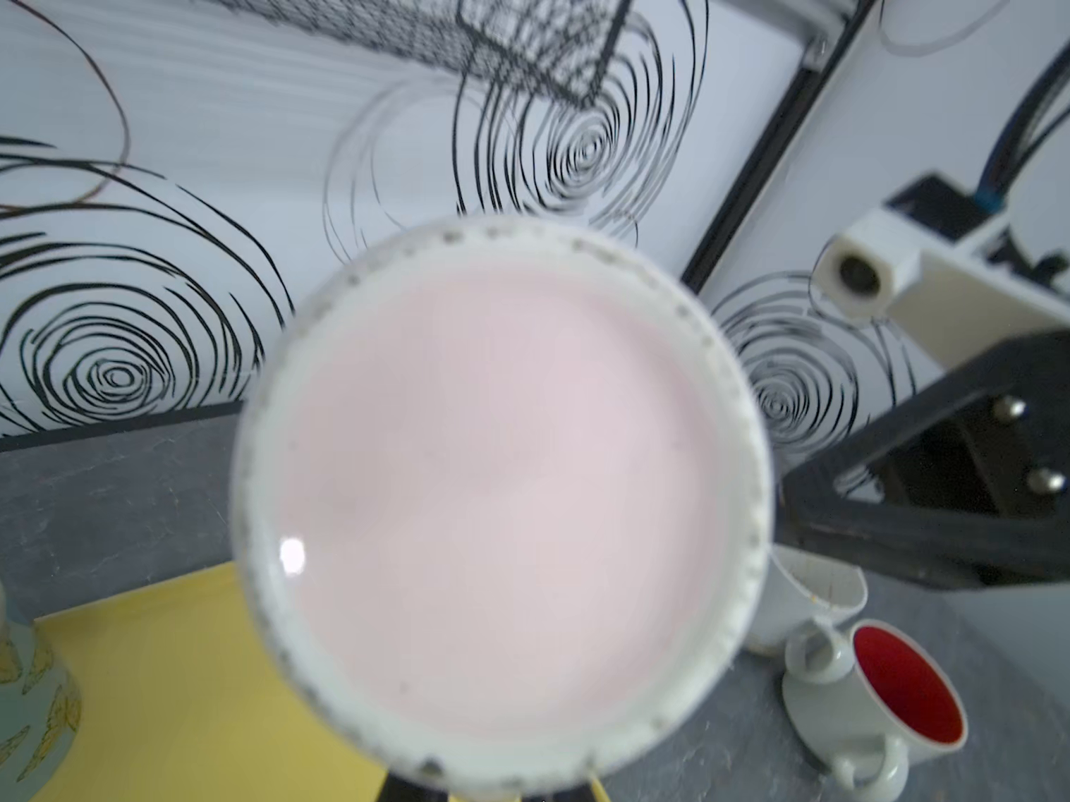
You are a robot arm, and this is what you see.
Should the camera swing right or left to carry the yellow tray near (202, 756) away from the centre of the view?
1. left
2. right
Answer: 2.
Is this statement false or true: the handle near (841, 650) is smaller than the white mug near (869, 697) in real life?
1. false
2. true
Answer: 2.
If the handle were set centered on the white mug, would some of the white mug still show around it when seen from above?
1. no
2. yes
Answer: 2.
